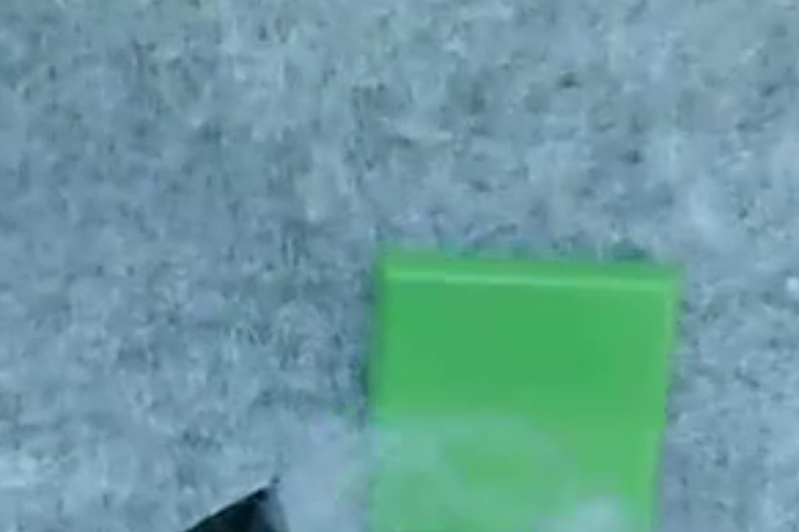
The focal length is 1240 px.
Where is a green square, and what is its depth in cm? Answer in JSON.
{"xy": [517, 374], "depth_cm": 14.4}
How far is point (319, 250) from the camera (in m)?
0.150
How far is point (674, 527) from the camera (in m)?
0.158
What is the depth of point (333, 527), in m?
0.161
